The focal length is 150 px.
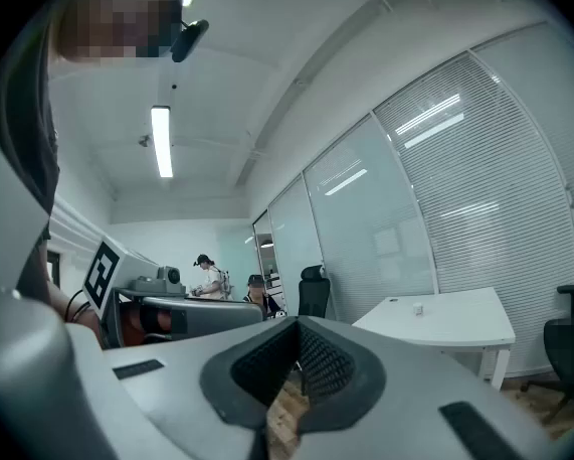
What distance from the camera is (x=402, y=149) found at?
35.32 inches

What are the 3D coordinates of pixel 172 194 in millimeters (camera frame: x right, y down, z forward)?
(-2387, -748, 2766)

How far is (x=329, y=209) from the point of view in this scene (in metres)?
1.552

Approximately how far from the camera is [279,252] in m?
2.415

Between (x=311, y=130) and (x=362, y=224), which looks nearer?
(x=362, y=224)

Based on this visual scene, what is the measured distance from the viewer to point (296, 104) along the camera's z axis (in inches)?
75.79

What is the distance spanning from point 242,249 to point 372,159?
282.9cm

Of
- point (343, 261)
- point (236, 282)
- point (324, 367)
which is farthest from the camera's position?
point (236, 282)

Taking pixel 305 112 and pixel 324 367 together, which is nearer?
pixel 324 367

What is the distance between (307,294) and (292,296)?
72.3 centimetres

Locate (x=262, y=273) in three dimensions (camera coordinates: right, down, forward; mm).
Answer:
(-528, 929, 3184)

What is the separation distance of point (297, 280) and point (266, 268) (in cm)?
131.4

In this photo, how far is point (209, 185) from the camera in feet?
10.705

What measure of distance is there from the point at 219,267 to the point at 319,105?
3078 millimetres

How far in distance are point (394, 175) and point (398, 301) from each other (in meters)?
0.943

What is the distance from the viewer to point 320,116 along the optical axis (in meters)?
1.559

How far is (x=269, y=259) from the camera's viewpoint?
3.152m

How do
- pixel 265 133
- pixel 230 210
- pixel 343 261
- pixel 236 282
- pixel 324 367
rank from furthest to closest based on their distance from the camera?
pixel 230 210, pixel 236 282, pixel 265 133, pixel 343 261, pixel 324 367

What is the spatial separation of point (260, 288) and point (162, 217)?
251.8cm

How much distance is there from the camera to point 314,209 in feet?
5.715

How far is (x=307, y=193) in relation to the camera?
1.817 metres

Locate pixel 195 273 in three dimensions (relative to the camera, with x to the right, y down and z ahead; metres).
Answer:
(-1.704, 0.777, 2.545)

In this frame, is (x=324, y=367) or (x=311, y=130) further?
(x=311, y=130)
